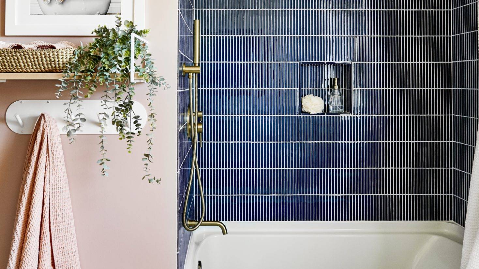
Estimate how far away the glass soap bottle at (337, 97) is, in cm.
246.5
